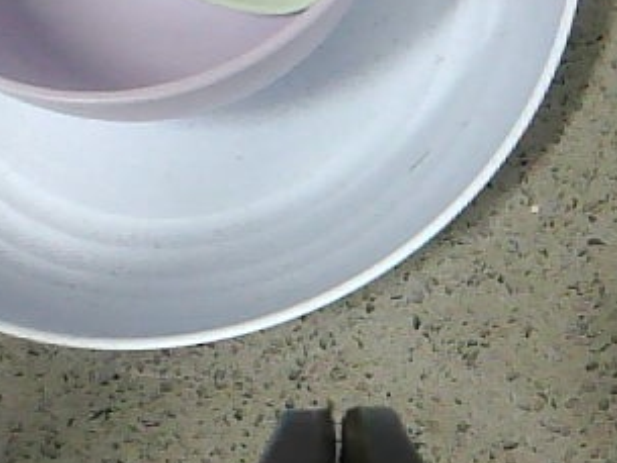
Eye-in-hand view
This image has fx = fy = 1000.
Give me the range from the camera to the spot at pixel 233,443. Roughly is fine.
Approximately 257 millimetres.
Checking: how far is the spot at pixel 33,302 from my camera right now? Roughly is fine.
Its depth is about 253 millimetres.
The spot at pixel 555,118 is how far from the camera? Roughly is fine.
267 millimetres.
What's the distance between the spot at pixel 235,116 and the spot at pixel 300,362? Roughly is fine.
Best guess: 69 millimetres.
What depth does the camera see the spot at pixel 235,116 at? Roughly is fine.
272 millimetres from the camera.
